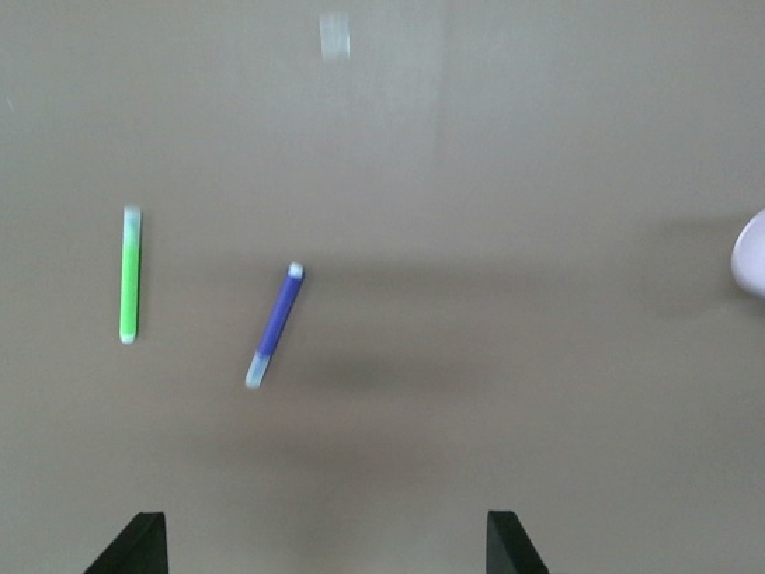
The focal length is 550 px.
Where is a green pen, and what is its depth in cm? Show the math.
Position in the image: (131, 214)
Endpoints: (127, 344), (132, 207)
Size in the image = sqrt((132 - 127)^2 + (344 - 207)^2) = 137 px
True size ≈ 13.9 cm
Distance = focal length * true size / size in the image = 550 * 13.9 / 137 = 55.8 cm
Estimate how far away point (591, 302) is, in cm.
51.3
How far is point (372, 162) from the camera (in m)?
0.487
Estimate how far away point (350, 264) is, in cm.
51.6
